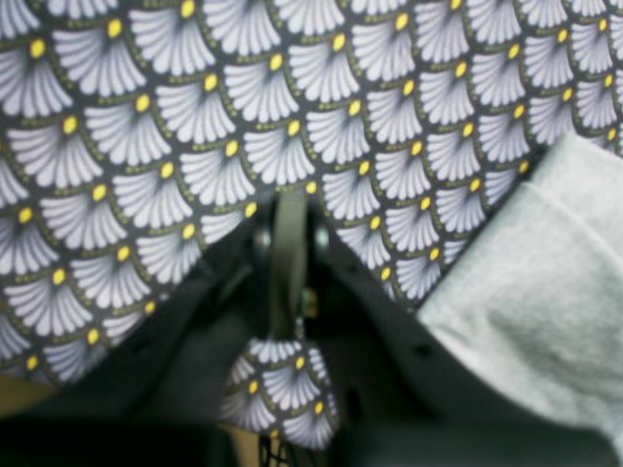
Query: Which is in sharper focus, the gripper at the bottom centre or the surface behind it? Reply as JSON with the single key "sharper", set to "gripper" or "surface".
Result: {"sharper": "surface"}
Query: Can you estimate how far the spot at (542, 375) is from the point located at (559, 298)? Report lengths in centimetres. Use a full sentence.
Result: The vector from the point located at (559, 298) to the spot at (542, 375) has a length of 5.7 cm.
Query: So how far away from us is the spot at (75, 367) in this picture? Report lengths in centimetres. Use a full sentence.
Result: The spot at (75, 367) has a depth from the camera of 14.6 cm.
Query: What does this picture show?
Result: A blurry dark gripper reaches over a surface covered in a repeating fan pattern with yellow dots, with a light grey piece of fabric lying at the right.
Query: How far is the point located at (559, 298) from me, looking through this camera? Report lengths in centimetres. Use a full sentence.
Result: The point located at (559, 298) lies at roughly 18.0 cm from the camera.
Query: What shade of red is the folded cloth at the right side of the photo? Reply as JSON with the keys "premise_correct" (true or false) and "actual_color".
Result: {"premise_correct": false, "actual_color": "light grey"}
